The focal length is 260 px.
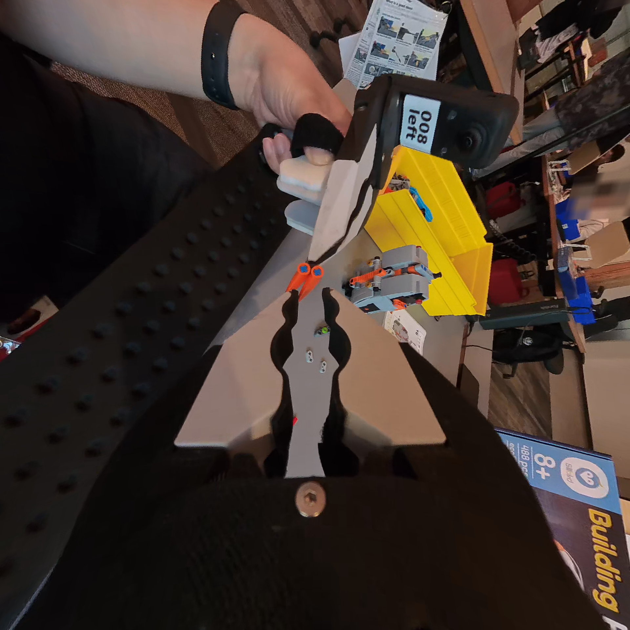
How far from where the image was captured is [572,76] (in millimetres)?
4018

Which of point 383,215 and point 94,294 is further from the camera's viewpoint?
point 383,215

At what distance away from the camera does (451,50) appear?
1.564 meters

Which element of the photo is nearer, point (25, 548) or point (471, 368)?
point (25, 548)

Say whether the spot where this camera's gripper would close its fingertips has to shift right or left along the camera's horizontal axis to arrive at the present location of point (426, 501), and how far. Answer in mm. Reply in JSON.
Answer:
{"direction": "right", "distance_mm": 23}

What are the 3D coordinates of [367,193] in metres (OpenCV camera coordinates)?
(0.041, -0.094, 0.205)

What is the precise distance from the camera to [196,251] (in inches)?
9.71

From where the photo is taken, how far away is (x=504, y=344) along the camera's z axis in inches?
97.98

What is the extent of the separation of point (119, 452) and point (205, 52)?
27.4 cm

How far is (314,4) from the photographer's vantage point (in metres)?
1.715

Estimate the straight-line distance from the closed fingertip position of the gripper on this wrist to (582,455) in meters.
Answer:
0.450

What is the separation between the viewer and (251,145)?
311 mm

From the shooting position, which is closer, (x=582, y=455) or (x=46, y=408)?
(x=46, y=408)

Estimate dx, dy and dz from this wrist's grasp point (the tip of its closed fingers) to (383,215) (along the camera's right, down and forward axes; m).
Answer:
(0.109, -0.144, 0.265)

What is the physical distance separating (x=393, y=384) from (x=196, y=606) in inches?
2.42

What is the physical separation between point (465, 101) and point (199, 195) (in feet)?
0.763

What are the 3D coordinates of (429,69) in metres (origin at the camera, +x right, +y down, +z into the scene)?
(0.507, -1.092, 1.175)

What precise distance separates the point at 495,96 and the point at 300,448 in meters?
0.359

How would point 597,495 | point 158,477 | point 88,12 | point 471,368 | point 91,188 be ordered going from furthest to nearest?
point 471,368 → point 597,495 → point 91,188 → point 88,12 → point 158,477

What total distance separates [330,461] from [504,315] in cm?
62.7

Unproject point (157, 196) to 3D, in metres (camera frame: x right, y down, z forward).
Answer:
(-0.208, -0.156, 0.350)

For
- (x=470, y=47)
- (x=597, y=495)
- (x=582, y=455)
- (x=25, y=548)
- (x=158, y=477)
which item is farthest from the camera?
(x=470, y=47)

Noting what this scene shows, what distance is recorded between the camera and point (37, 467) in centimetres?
16.3

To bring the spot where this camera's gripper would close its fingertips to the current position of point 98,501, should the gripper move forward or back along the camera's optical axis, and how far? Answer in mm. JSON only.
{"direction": "back", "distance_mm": 100}

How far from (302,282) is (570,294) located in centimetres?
235.5

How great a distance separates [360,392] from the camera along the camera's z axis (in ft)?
0.250

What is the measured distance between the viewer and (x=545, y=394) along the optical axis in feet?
12.813
